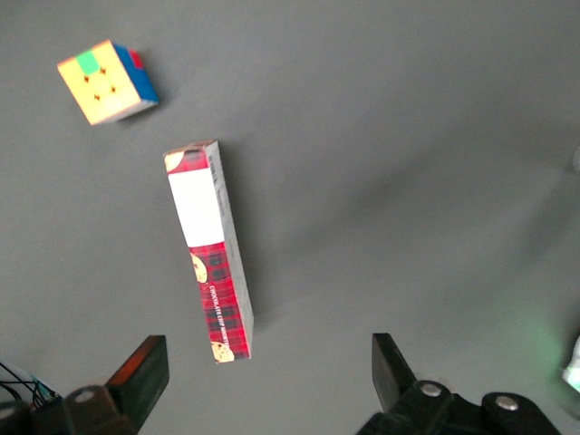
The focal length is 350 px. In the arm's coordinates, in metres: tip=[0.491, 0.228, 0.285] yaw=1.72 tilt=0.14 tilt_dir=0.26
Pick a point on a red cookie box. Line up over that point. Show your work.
Red cookie box: pixel (211, 247)
Going straight down, the gripper lands at: (277, 196)
Gap right in the image ~ -0.066 m
Gap up in the image ~ -0.033 m
Image right, in the arm's axes = (cos(yaw), sin(yaw)) = (cos(1.72), sin(1.72)) = (-0.149, 0.989)
Image up, in the arm's axes = (-sin(yaw), cos(yaw)) = (-0.989, -0.149)
Move = gap right * image right + gap up * image up = -0.066 * (-0.149, 0.989) + (-0.033) * (-0.989, -0.149) = (0.042, -0.060) m
Goal = tip + move = (0.491, 0.228) + (0.042, -0.060) = (0.533, 0.168) m
Distance to move = sqrt(0.042**2 + (-0.060)**2) = 0.073 m
Lined up to begin with (within 0.02 m)? 0.073 >= 0.02, so no
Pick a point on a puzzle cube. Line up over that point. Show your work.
Puzzle cube: pixel (106, 82)
Going straight down, the gripper lands at: (277, 196)
Gap right in the image ~ -0.157 m
Gap up in the image ~ 0.128 m
Image right, in the arm's axes = (cos(yaw), sin(yaw)) = (cos(1.72), sin(1.72)) = (-0.149, 0.989)
Image up, in the arm's axes = (-sin(yaw), cos(yaw)) = (-0.989, -0.149)
Move = gap right * image right + gap up * image up = -0.157 * (-0.149, 0.989) + 0.128 * (-0.989, -0.149) = (-0.103, -0.174) m
Goal = tip + move = (0.491, 0.228) + (-0.103, -0.174) = (0.388, 0.054) m
Distance to move = sqrt((-0.103)**2 + (-0.174)**2) = 0.202 m
Lined up to begin with (within 0.02 m)? 0.202 >= 0.02, so no
